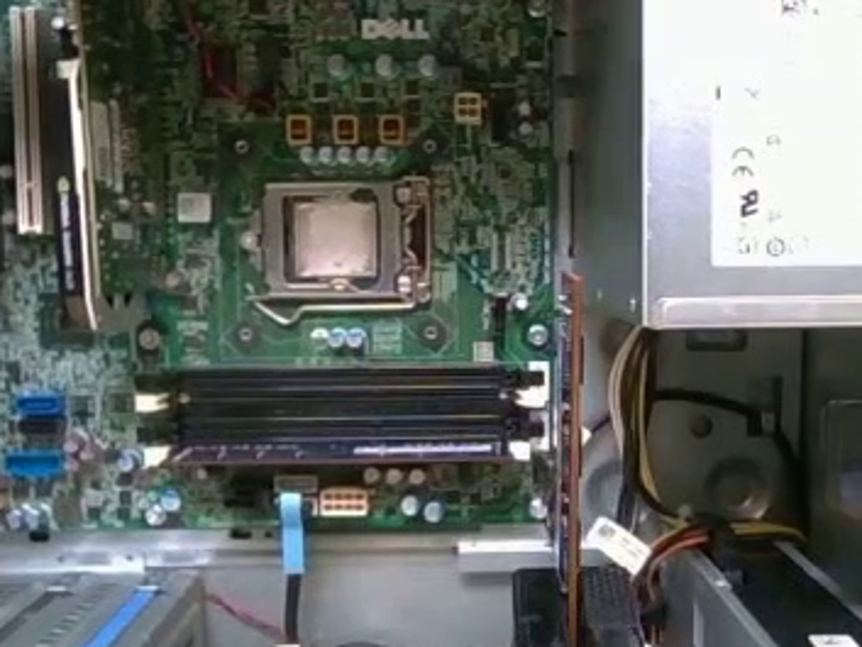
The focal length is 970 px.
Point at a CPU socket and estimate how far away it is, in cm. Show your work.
Pixel: (347, 245)
Edge pixels: (263, 245), (432, 241)
Size in pixels = √((432 − 263)² + (245 − 241)²) = 169 px
Real size ≈ 6.7 cm
Depth = focal length × real size / size in pixels = 970 × 6.7 / 169 = 38.5 cm
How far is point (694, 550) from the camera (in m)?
0.367
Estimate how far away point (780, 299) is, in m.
0.255
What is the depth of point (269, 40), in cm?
38.2
